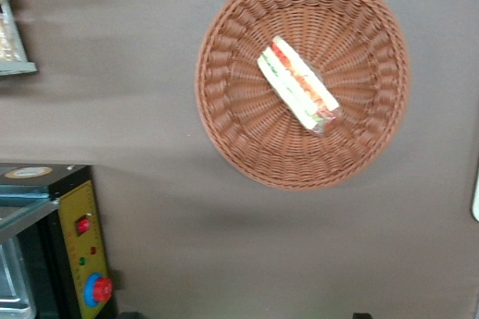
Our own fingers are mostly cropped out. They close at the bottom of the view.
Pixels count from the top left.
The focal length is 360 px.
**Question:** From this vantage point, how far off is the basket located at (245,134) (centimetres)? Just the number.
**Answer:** 56.2

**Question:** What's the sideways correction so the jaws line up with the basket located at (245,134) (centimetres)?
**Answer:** 3.2 to the left

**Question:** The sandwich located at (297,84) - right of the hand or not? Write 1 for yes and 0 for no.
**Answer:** 1

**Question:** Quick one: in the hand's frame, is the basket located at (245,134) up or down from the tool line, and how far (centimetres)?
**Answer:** 9.2 up

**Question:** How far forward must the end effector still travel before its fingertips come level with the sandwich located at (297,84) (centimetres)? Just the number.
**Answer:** 32.1

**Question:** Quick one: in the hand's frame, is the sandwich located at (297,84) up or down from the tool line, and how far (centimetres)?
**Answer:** 15.2 up

